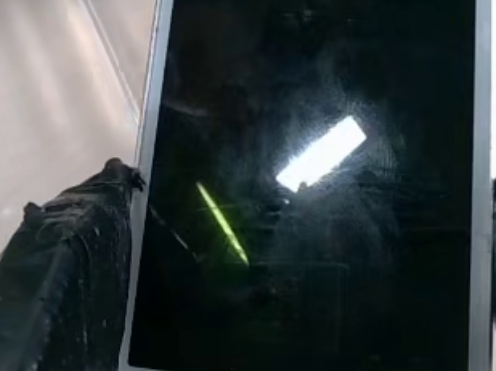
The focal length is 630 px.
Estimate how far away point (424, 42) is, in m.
0.097
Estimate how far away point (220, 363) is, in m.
0.091
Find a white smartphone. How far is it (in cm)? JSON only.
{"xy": [305, 349], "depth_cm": 8.9}
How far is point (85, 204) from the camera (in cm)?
8.5
